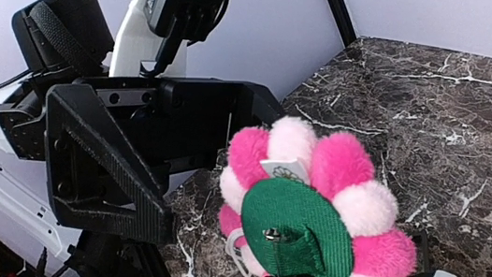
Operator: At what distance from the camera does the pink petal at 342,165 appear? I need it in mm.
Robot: 80
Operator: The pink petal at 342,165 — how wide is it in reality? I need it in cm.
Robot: 1.6
